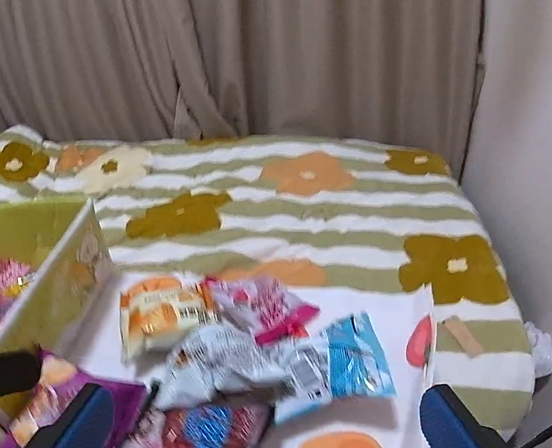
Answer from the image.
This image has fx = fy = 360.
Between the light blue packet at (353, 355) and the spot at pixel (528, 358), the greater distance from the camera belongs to the spot at pixel (528, 358).
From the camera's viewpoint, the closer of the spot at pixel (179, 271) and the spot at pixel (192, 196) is the spot at pixel (179, 271).
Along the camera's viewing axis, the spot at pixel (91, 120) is 59.2 inches out.
